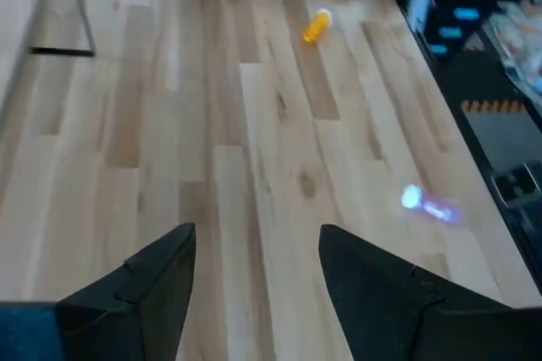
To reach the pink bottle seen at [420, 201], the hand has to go right.
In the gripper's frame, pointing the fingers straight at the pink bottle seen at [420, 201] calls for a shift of 212 millimeters right and 97 millimeters down.
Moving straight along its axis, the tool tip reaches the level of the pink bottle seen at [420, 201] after 261 millimeters.
